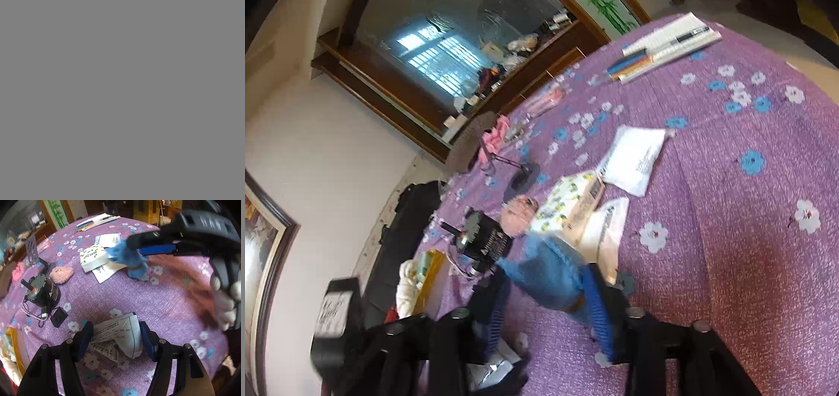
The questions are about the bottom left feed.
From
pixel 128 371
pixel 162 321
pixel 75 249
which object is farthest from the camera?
pixel 75 249

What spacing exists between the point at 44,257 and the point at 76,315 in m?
0.327

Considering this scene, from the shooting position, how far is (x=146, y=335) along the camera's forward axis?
0.290ft

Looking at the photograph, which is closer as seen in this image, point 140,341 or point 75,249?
point 140,341

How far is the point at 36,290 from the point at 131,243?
0.164m

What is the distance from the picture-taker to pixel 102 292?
0.515 ft

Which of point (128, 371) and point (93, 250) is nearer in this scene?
point (128, 371)

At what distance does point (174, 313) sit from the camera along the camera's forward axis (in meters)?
0.124

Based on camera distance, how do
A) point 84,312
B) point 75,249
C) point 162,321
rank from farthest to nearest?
point 75,249 → point 84,312 → point 162,321

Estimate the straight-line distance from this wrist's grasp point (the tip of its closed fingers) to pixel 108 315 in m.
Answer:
0.016

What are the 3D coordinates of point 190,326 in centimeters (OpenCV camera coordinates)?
(12.0, 4.4, 10.9)

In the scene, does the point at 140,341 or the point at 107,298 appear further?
the point at 107,298

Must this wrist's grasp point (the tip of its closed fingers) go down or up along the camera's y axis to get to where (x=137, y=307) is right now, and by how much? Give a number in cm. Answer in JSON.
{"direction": "up", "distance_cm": 2.3}

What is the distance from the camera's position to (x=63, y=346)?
6.5cm

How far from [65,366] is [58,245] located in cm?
41.4

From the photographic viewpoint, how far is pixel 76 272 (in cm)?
18.9

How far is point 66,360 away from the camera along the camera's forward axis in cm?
5.2

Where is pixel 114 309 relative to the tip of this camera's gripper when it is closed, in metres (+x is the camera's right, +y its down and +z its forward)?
(-0.001, -0.019, 0.011)

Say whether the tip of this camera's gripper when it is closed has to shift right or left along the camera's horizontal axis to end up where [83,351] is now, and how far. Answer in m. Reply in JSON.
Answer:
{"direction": "left", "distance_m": 0.031}

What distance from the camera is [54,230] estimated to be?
681mm

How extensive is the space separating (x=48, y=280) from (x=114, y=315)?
0.133 meters

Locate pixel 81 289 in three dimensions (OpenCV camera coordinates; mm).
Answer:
(-63, -18, 166)

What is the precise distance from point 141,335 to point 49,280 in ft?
0.571

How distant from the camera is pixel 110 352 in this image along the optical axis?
10.6cm

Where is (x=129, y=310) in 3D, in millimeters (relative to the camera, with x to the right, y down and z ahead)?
(20, 17, 138)

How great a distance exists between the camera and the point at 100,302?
0.150m

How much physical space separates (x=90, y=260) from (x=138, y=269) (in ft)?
0.284
